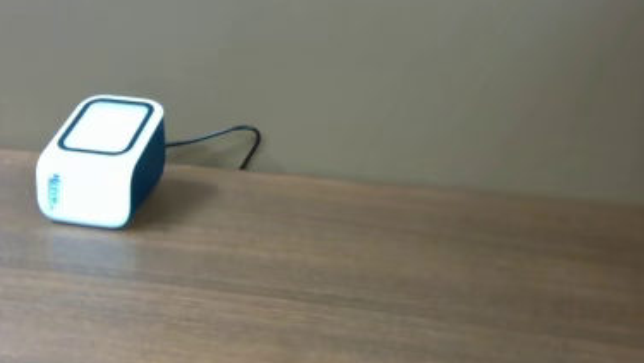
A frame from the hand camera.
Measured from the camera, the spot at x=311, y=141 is 643 mm away.
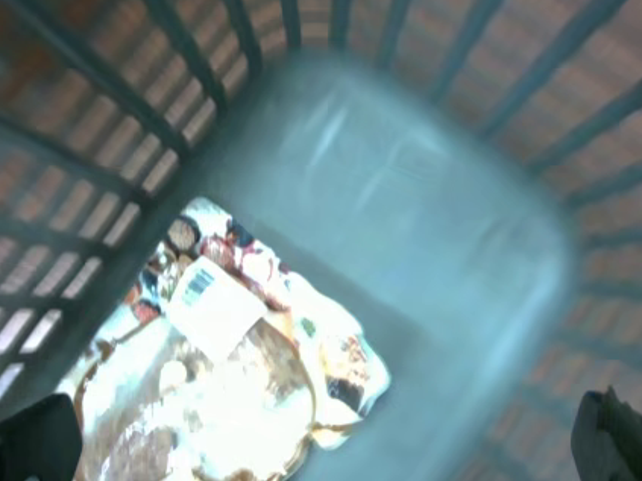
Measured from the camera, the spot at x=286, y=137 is 300 mm away.
